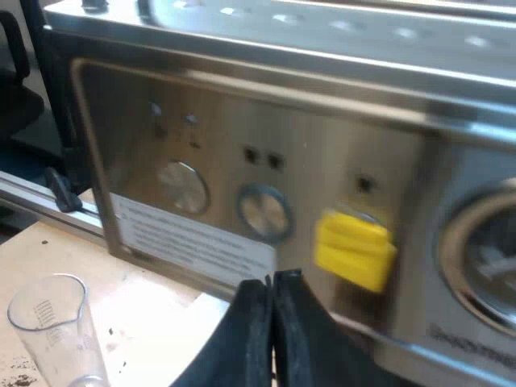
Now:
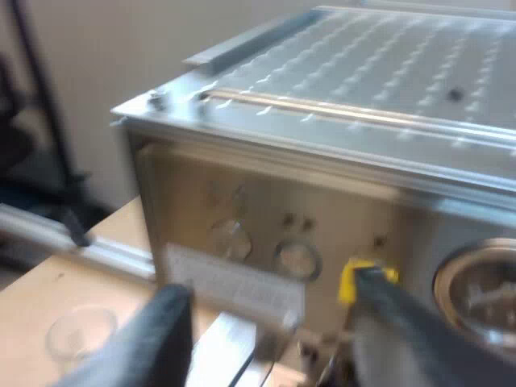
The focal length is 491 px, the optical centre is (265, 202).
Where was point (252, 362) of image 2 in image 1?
hidden
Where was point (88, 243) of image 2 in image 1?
[72, 209]
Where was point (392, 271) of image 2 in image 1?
[383, 226]
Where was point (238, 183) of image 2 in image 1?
[185, 108]
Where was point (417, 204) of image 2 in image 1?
[419, 130]
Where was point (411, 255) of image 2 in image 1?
[409, 205]
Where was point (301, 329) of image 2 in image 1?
hidden
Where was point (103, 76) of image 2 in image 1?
hidden
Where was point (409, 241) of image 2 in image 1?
[407, 185]
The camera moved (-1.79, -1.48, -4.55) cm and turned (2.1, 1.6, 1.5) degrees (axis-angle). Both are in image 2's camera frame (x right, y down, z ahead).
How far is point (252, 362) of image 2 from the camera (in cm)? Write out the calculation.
Match in image 1: hidden, so can't triangulate
Depth ≈ 42.9 cm
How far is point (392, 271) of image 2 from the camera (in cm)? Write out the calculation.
Match in image 1: (383, 226)
Lens distortion: small
Corrected for the turn = (383, 226) rotated by (-2.1, -1.6, -1.5) degrees = (370, 241)
Disparity in y = 241 − 271 = -30 px
Pixels from centre = 241 − 202 = 39 px
Depth = (focal length × move down − pixels from centre × move ahead) ÷ disparity = (491 × (-1.48) − 39 × (-4.55)) ÷ (-30) = (-726.68 − (-177.45)) ÷ (-30) = -549.23 ÷ (-30) = 18.3 cm
